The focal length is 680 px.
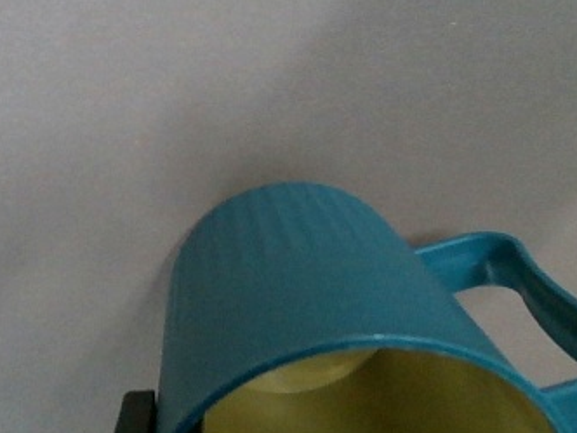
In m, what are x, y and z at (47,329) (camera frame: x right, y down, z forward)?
(-0.079, 0.037, 0.217)

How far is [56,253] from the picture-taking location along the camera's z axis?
0.682ft

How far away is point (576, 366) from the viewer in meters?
0.252

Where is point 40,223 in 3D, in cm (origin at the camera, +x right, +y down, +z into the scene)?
(-7.7, 0.2, 20.4)

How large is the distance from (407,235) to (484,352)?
0.106m

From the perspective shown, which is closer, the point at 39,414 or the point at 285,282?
the point at 285,282

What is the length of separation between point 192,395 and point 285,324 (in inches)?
0.85

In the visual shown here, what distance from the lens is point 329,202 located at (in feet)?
0.642

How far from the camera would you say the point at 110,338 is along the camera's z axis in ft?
0.727

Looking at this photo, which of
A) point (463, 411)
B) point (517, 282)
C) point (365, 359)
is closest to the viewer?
point (463, 411)

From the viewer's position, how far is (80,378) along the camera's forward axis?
0.738ft

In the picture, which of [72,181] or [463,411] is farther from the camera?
[72,181]

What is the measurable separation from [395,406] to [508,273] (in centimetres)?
5.0

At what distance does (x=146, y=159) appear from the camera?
0.204 meters

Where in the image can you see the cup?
(344,353)

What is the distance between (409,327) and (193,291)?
0.198ft

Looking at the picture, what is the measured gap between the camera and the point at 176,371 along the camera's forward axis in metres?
0.138

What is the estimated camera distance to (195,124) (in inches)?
8.02
